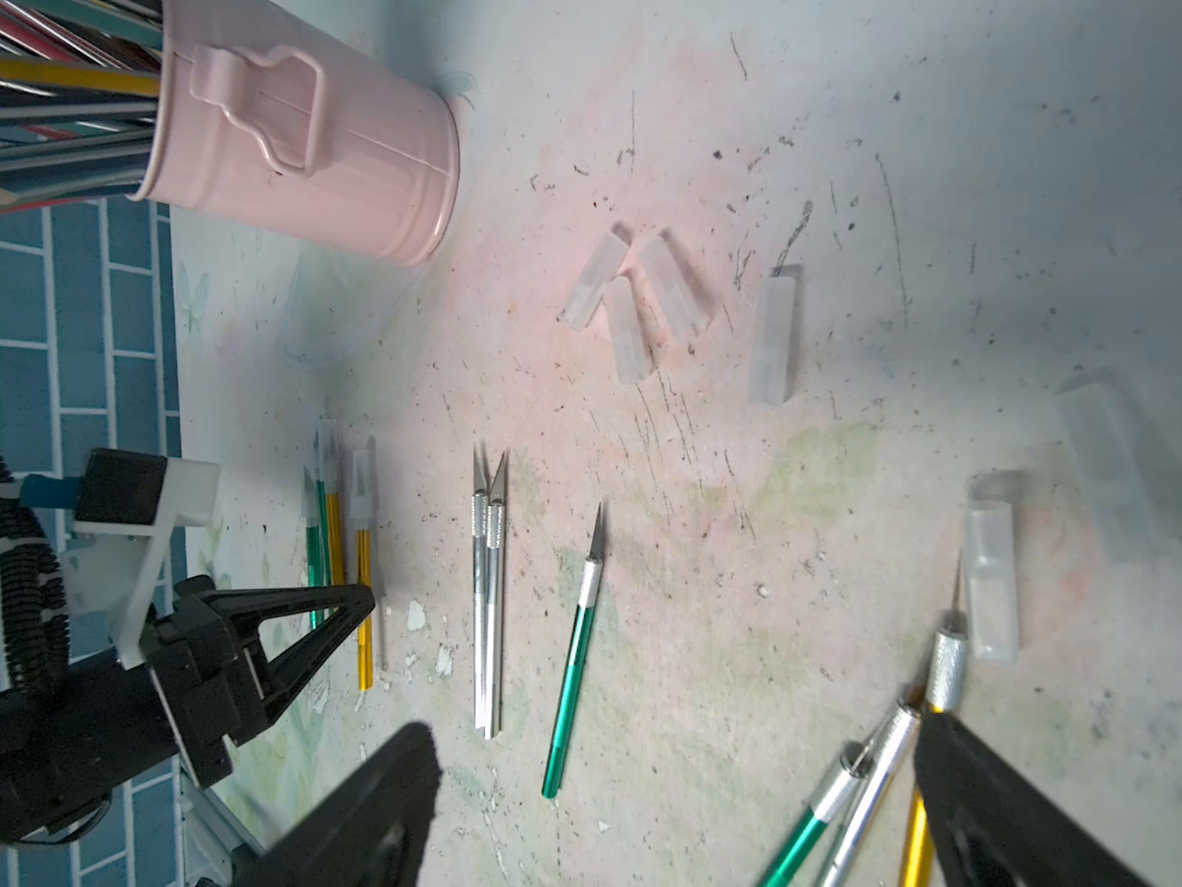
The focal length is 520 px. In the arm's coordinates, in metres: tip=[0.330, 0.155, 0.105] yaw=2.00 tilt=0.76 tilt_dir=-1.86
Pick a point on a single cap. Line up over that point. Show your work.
Single cap: at (773, 339)
Going straight down, the gripper lands at: (831, 610)
Error right in the picture ≈ -0.017 m
Error up in the picture ≈ 0.085 m
Picture right, in the arm's axes = (cos(yaw), sin(yaw)) = (cos(2.00), sin(2.00)) = (-0.416, 0.909)
Picture up, in the arm's axes = (-sin(yaw), cos(yaw)) = (-0.909, -0.416)
Move = error right × picture right + error up × picture up = -0.017 × (-0.416, 0.909) + 0.085 × (-0.909, -0.416) = (-0.070, -0.051) m
Goal = tip + move = (0.330, 0.155) + (-0.070, -0.051) = (0.260, 0.104) m
Length of the move = √((-0.070)² + (-0.051)²) = 0.087 m
Lined up before moving (within 0.02 m)? 0.087 ≥ 0.02, so no
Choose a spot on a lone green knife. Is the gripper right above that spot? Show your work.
Lone green knife: at (574, 652)
Going straight down, the gripper lands at: (831, 610)
Error right in the picture ≈ -0.114 m
Error up in the picture ≈ -0.037 m
Picture right, in the arm's axes = (cos(yaw), sin(yaw)) = (cos(2.00), sin(2.00)) = (-0.416, 0.909)
Picture up, in the arm's axes = (-sin(yaw), cos(yaw)) = (-0.909, -0.416)
Move = error right × picture right + error up × picture up = -0.114 × (-0.416, 0.909) + (-0.037) × (-0.909, -0.416) = (0.081, -0.088) m
Goal = tip + move = (0.330, 0.155) + (0.081, -0.088) = (0.411, 0.067) m
Length of the move = √(0.081² + (-0.088)²) = 0.120 m
Lined up (within 0.02 m)? 0.120 ≥ 0.02, so no
